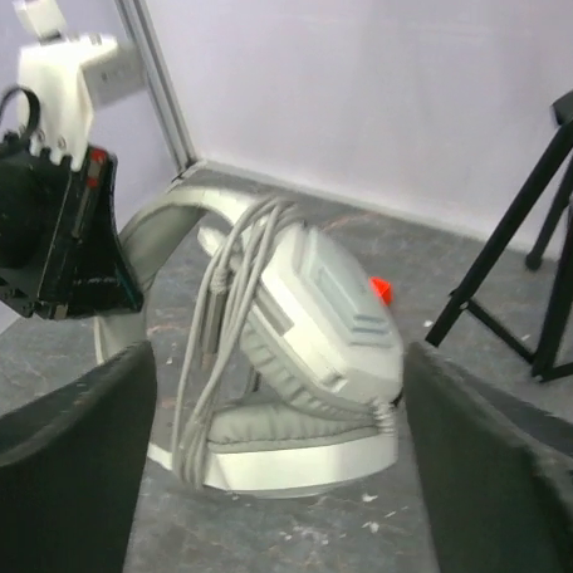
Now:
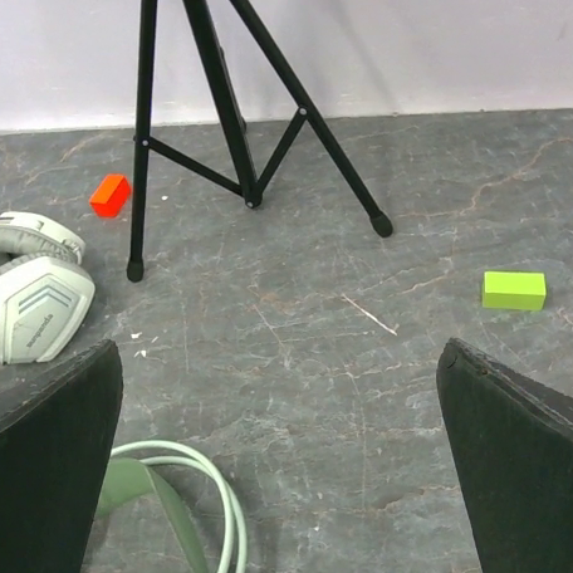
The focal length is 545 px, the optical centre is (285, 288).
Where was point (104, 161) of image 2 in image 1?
[365, 251]
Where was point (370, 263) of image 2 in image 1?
out of view
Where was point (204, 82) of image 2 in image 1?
[503, 196]
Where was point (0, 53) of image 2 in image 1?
[292, 109]
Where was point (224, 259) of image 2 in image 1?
hidden
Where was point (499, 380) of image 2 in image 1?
on the gripper
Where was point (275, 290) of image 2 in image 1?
hidden
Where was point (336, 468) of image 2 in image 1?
out of view
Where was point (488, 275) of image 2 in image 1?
out of view
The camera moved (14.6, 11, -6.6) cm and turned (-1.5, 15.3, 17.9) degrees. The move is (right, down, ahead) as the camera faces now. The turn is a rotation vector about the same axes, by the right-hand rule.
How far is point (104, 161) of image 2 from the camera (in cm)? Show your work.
Same point in image 1: (365, 251)
Lens distortion: small
Without the rotation = (365, 251) rotated by (1.5, -15.3, -17.9) degrees = (203, 237)
Parallax in x = 203 - 104 = 99 px
Pixels from centre = 203 - 285 = -82 px
Depth = (focal length × move right - pixels from centre × move ahead) / parallax = (545 × 14.6 - (-82) × (-6.6)) / 99 = (7957 - 541.2) / 99 = 7415.8 / 99 = 74.9 cm
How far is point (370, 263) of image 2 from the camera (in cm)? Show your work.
Same point in image 1: out of view, so can't triangulate
Depth ≈ 54.8 cm
